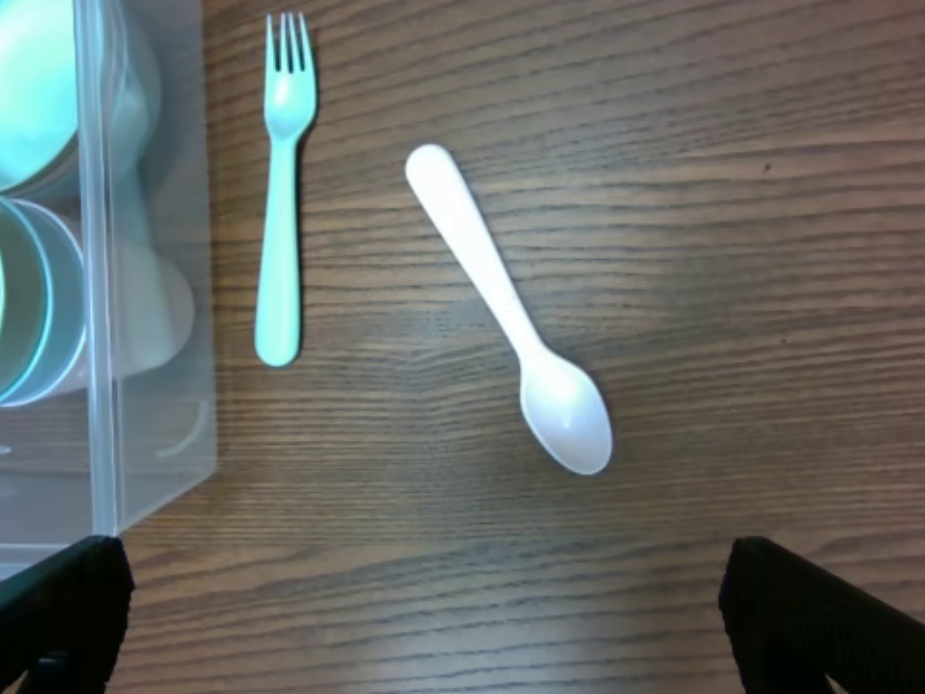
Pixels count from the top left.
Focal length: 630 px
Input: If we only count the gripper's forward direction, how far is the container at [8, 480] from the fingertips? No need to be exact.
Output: approximately 20 centimeters
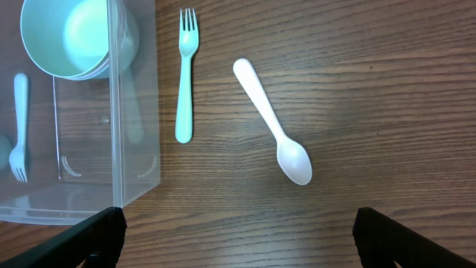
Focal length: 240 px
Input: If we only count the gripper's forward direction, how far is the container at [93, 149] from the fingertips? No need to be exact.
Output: approximately 22 centimeters
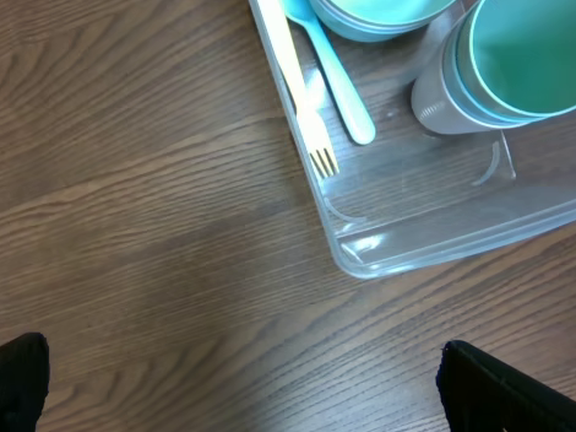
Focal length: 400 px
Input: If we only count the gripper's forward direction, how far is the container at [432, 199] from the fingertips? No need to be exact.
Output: approximately 22 centimeters
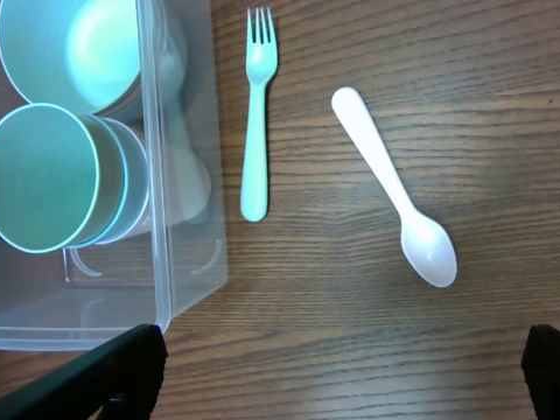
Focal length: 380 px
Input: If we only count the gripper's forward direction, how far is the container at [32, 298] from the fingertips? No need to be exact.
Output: approximately 21 centimeters
